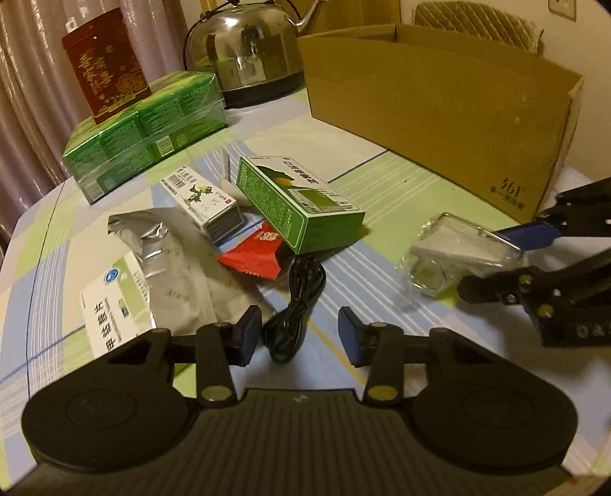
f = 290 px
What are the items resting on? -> A table with a checked tablecloth
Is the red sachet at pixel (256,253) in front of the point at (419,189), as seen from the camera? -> Yes
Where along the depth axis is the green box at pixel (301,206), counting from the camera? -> Approx. 7.5 inches
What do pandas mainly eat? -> Bamboo
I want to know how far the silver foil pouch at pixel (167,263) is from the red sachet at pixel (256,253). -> Approx. 2.5 inches
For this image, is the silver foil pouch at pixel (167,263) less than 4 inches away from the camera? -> No
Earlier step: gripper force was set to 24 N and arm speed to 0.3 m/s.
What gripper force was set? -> 24 N
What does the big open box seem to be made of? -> It seems to be made of brown cardboard.
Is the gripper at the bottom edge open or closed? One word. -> Open
